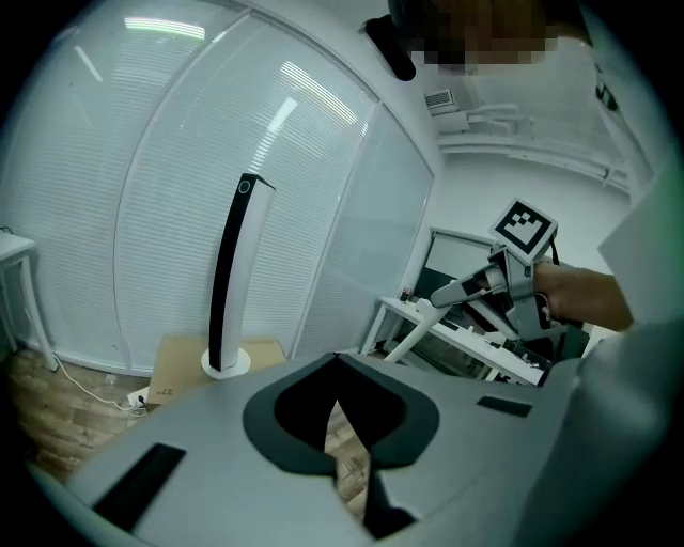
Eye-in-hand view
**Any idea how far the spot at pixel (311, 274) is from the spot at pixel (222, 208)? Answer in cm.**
It comes to 65.9 cm.

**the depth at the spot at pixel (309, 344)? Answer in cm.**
The spot at pixel (309, 344) sits about 128.9 cm away.

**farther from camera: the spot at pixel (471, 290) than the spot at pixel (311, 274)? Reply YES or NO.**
NO

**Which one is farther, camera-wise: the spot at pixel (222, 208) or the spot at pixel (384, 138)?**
the spot at pixel (384, 138)

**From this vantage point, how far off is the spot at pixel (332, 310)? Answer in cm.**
Roughly 132.4 cm from the viewpoint.

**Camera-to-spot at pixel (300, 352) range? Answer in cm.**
Its depth is about 125.9 cm.

